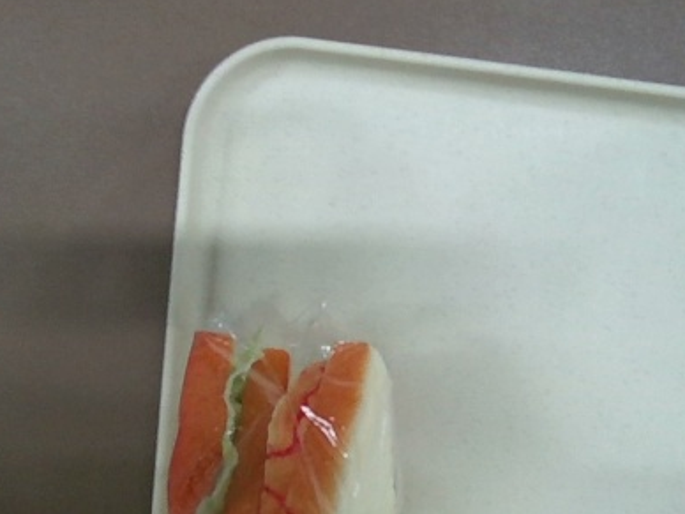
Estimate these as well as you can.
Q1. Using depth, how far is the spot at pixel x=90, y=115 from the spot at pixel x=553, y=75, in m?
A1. ~0.150 m

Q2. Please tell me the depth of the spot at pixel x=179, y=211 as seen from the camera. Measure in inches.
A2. Close to 8.9 in.

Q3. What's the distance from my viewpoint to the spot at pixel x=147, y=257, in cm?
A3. Around 23.6 cm.

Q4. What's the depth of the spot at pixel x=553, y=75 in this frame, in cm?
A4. 21.4 cm from the camera.

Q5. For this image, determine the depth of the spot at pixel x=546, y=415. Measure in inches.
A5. Depth: 8.9 in.

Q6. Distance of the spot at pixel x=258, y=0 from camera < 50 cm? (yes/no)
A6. Yes.

